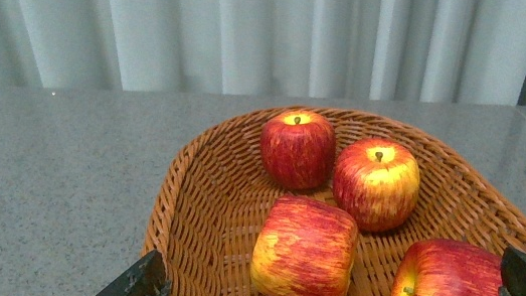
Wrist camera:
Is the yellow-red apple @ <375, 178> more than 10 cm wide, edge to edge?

No.

